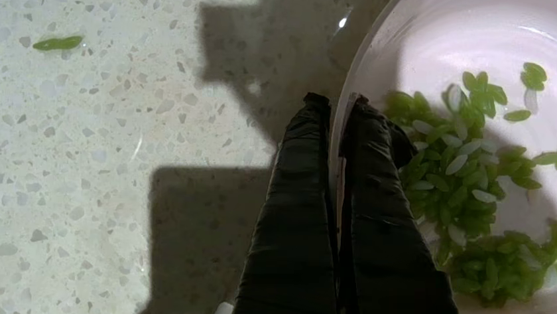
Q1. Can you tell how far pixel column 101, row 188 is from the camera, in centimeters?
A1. 16.3cm

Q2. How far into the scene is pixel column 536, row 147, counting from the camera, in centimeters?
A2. 17.1cm

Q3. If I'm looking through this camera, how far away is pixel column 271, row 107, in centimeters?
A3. 16.2cm

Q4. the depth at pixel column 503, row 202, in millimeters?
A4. 170mm

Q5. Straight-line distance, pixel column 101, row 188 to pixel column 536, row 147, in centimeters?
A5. 17.1cm

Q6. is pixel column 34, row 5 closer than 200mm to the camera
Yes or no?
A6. yes

